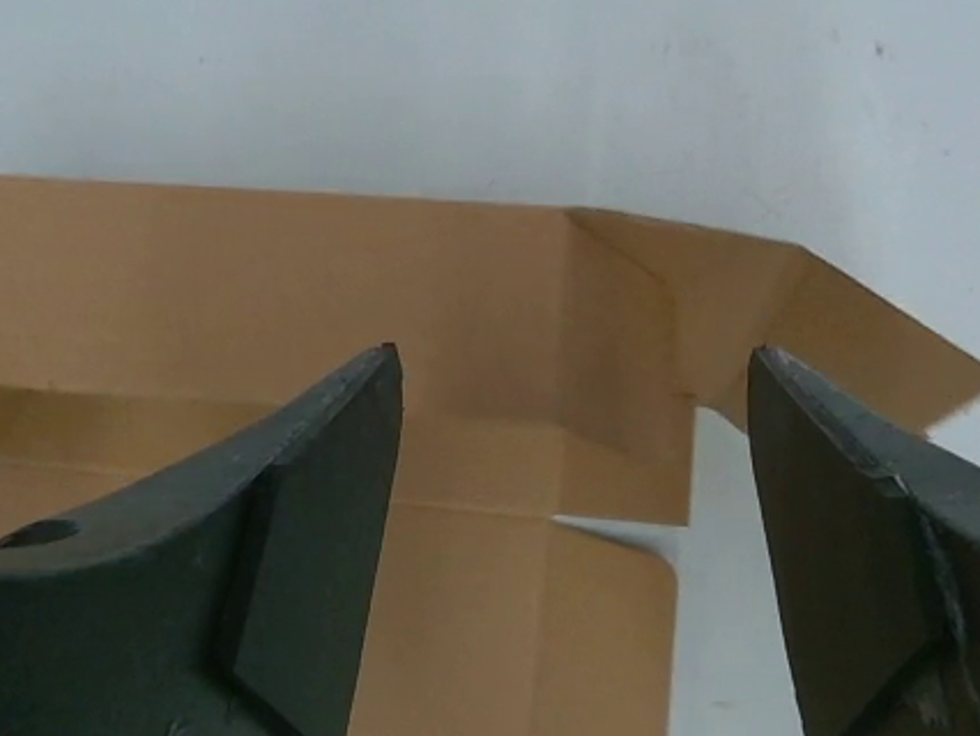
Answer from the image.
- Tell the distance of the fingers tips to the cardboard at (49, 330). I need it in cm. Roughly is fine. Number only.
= 17
